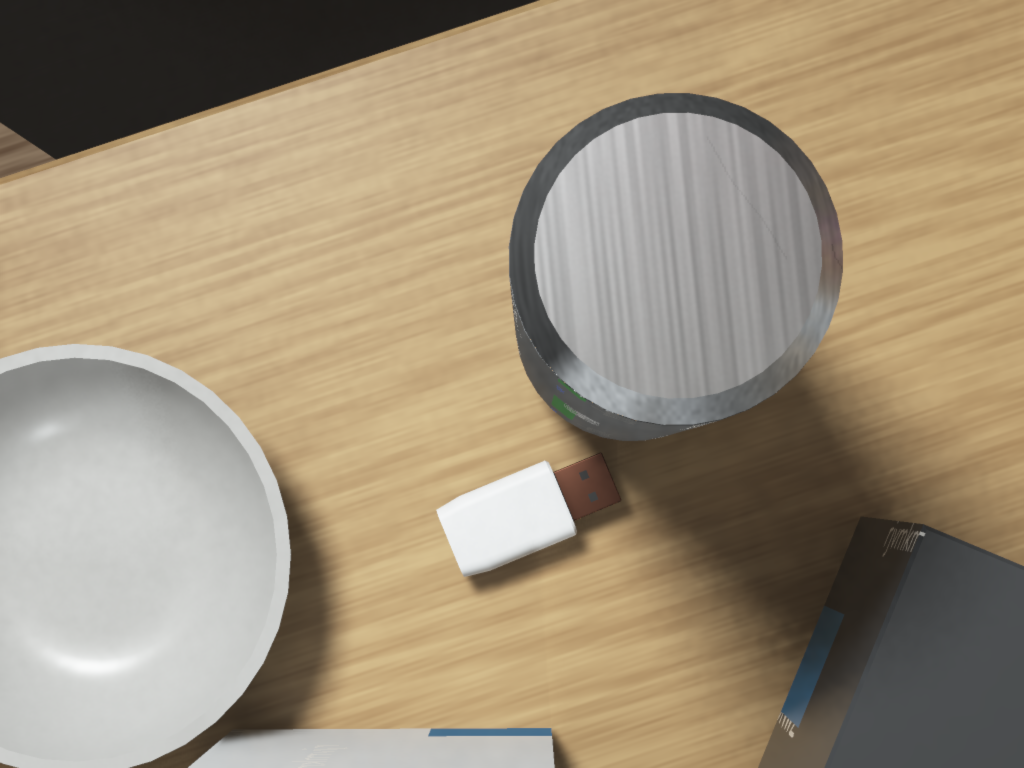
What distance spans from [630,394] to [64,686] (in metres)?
0.185

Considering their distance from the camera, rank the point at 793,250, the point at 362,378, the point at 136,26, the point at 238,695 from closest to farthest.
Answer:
the point at 793,250 < the point at 238,695 < the point at 362,378 < the point at 136,26

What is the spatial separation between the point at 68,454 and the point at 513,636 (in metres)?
0.110

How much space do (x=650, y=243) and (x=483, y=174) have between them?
0.141 m

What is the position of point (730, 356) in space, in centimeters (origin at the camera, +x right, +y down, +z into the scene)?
(3.4, -0.4, 27.6)

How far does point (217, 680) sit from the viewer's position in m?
0.389

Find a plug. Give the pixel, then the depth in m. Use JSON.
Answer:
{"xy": [524, 512], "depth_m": 0.399}

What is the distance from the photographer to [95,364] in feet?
1.275

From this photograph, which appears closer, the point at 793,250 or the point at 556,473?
the point at 793,250

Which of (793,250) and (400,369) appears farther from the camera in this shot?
(400,369)

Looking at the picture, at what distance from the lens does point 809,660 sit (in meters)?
0.397

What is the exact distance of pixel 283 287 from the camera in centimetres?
41.2

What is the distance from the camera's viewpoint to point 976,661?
1.115 ft

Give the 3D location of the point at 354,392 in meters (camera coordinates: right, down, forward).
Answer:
(-0.036, 0.002, 0.411)

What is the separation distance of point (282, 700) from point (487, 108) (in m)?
0.145

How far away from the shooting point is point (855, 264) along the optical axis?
411mm

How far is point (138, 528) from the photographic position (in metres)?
0.406

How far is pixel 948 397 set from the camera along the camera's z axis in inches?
16.12
